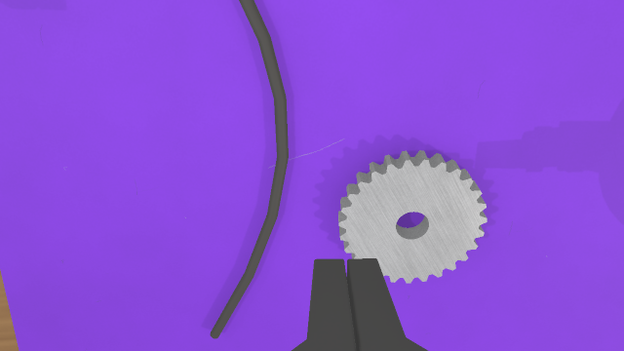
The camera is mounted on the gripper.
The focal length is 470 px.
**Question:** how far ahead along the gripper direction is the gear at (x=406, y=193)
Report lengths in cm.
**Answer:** Approximately 6.0 centimeters.

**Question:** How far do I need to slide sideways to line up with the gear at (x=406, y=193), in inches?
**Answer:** Should be 1.1 inches right.

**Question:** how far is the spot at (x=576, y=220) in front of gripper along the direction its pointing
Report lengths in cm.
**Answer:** Around 6.7 centimeters forward.

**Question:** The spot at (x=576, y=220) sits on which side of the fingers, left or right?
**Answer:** Right, no doubt.

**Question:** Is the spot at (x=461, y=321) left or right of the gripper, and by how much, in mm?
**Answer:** 62 millimeters right.

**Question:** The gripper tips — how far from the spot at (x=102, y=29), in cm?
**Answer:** 11.6 centimeters away.

